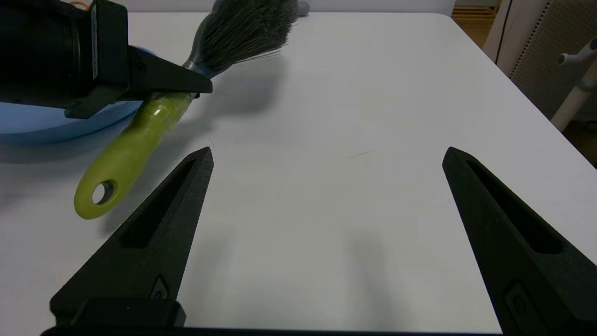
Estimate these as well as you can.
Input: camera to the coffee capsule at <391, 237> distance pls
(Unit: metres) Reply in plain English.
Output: No coffee capsule in view, so I can't say.
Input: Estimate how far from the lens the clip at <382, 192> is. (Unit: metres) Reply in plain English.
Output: I don't see the clip anywhere in the frame.
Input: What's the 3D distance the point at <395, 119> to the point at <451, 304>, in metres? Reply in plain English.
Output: Going straight from the point at <395, 119> to the point at <451, 304> covers 0.194 m.
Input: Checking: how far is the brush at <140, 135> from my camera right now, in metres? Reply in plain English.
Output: Judging by eye, the brush at <140, 135> is 0.209 m from the camera.
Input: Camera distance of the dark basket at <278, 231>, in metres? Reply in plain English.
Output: I don't see a dark basket.
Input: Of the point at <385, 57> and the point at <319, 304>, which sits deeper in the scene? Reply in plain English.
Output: Of the pair the point at <385, 57> and the point at <319, 304>, the one farther out is the point at <385, 57>.
